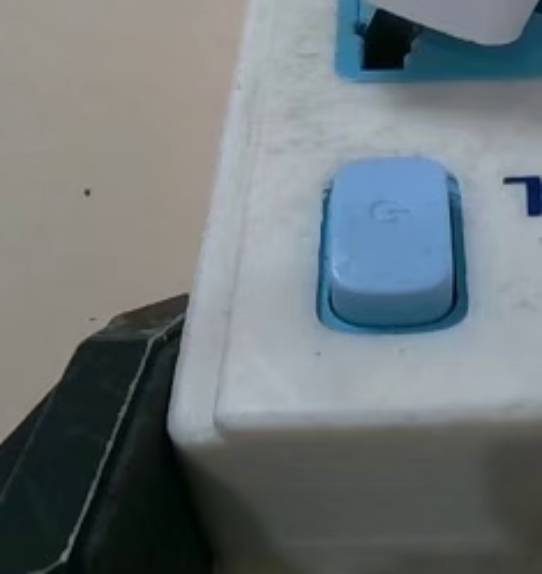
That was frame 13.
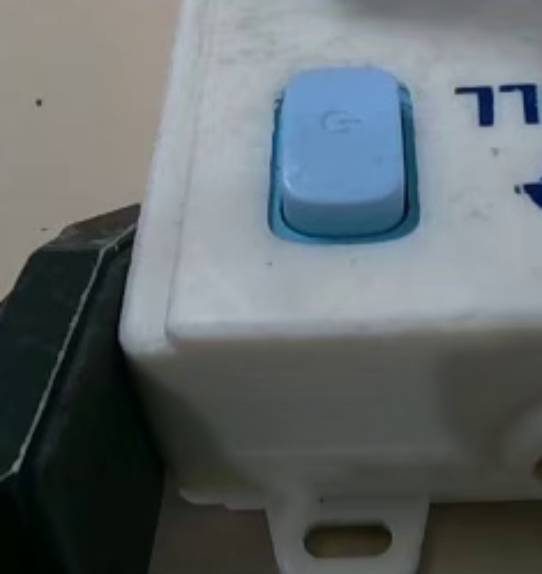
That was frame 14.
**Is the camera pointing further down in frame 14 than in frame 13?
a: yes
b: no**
a: yes

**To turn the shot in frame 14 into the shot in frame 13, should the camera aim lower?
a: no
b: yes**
a: no

